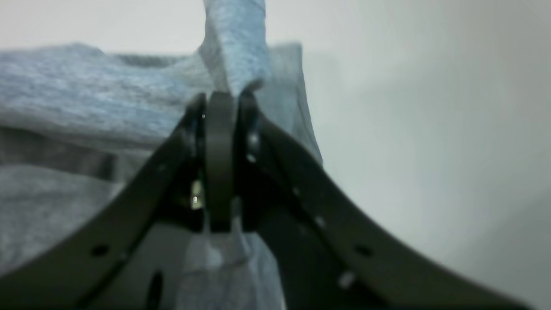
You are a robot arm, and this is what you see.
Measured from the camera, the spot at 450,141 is 261 millimeters away.
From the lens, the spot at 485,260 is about 261 millimeters away.
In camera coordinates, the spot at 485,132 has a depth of 268 millimeters.
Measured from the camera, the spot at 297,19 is 243 millimeters away.
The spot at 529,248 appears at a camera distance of 269 millimeters.
